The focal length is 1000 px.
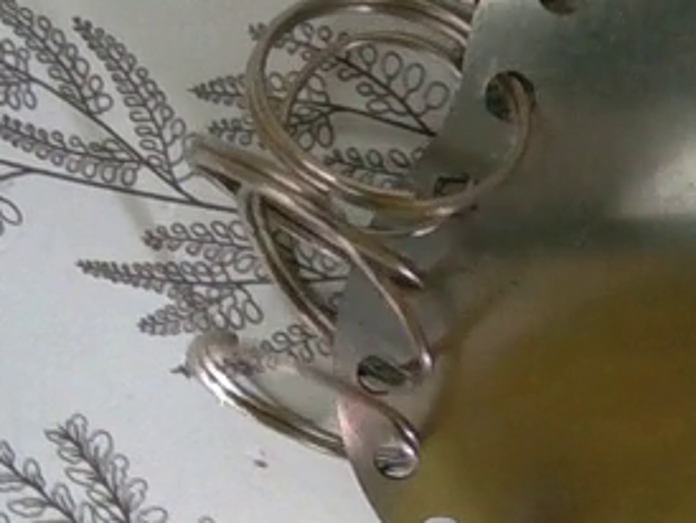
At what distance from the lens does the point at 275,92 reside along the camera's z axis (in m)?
0.093

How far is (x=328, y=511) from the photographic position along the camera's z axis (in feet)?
0.347

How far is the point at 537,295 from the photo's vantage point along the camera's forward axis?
90mm

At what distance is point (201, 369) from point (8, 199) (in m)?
0.025

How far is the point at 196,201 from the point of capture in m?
0.098

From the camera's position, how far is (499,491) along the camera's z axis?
0.098 m

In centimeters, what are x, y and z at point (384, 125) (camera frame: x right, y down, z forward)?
(0.4, -1.2, 9.2)

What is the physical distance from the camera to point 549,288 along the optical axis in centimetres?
9.0

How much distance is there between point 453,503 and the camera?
0.328ft

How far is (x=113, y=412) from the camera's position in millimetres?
108

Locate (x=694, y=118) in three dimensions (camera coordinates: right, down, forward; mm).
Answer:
(30, -12, 82)

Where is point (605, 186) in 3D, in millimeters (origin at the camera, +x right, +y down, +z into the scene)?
(23, -7, 86)

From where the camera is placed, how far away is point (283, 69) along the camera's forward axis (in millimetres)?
92

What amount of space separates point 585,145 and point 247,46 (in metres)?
0.031

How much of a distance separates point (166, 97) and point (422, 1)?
0.025 meters

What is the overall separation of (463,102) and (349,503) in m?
0.044
